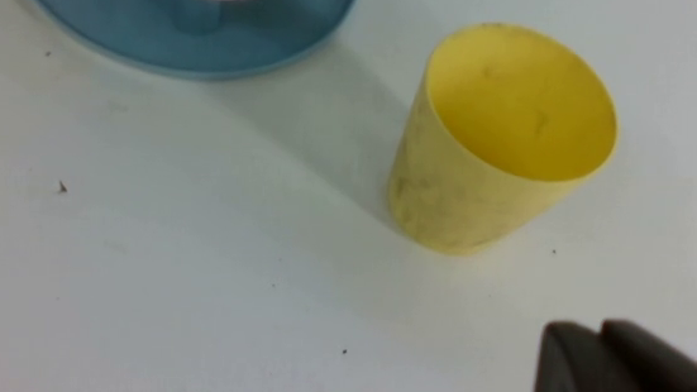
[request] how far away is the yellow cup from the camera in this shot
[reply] About 34.1 cm.
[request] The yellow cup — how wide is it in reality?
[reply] About 10.0 cm.
